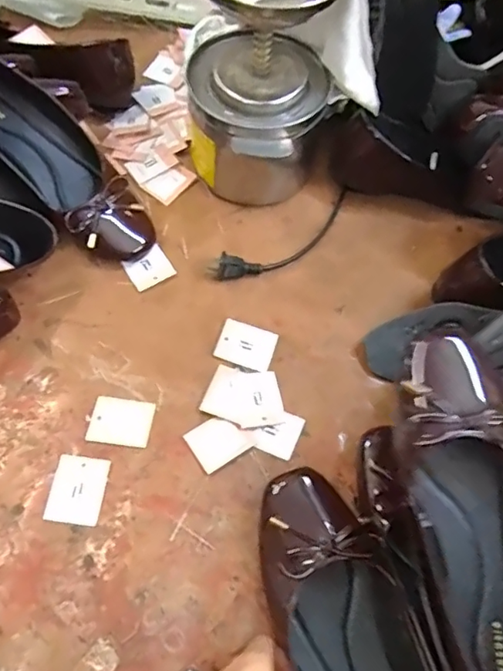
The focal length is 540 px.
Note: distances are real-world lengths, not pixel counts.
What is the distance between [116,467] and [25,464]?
0.241 feet

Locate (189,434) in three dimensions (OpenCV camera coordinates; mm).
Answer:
(-52, 83, 449)

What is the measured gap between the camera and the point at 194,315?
0.504 m

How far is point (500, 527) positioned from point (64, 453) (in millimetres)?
327

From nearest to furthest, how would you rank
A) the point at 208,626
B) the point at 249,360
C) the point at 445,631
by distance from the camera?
1. the point at 445,631
2. the point at 208,626
3. the point at 249,360

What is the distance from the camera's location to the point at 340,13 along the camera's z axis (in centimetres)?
46.2

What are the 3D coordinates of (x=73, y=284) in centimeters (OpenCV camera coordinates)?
(-16.8, -4.9, 50.8)

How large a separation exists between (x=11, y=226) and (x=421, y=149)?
0.442 meters

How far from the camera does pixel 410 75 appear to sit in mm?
520

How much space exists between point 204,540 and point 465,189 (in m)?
0.382

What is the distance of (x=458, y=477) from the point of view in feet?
1.167

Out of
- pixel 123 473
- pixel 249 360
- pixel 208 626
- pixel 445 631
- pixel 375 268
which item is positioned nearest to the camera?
pixel 445 631

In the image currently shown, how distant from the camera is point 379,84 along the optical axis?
0.512 metres

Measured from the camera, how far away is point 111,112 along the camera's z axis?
0.615 m

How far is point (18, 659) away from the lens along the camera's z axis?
0.368 meters

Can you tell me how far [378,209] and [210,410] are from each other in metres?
0.294

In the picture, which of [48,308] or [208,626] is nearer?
[208,626]

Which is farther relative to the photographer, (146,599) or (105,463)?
(105,463)

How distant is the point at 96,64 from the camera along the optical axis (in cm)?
57.6

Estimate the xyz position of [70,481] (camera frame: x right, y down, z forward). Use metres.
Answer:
(-0.143, 0.116, 0.425)

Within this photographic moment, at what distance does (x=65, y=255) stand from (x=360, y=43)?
0.337 meters

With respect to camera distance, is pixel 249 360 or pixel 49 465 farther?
pixel 249 360

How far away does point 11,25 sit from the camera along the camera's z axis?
0.615 m
